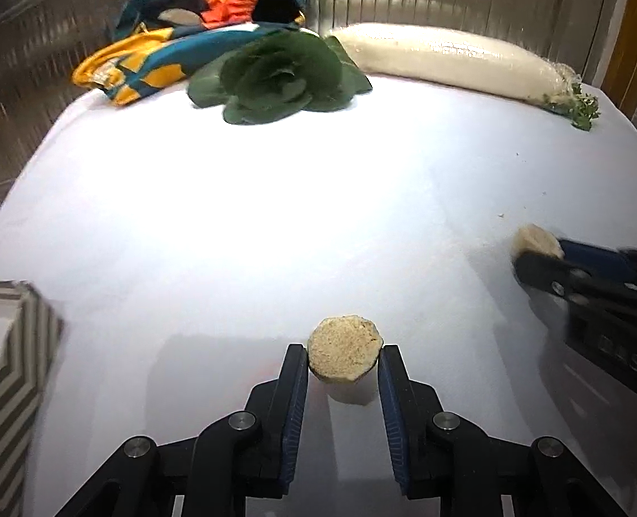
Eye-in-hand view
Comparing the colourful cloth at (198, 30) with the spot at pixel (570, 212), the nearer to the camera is the spot at pixel (570, 212).
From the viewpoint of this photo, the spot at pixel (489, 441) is 0.07m away.
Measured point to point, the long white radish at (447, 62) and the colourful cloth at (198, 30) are 0.29m apart.
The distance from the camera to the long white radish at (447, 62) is 0.32m.
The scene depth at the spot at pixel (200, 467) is 0.06m.
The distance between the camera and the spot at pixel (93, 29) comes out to 0.44m.
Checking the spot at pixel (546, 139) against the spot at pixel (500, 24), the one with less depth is the spot at pixel (546, 139).
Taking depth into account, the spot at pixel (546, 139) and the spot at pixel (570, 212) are 0.12m apart.
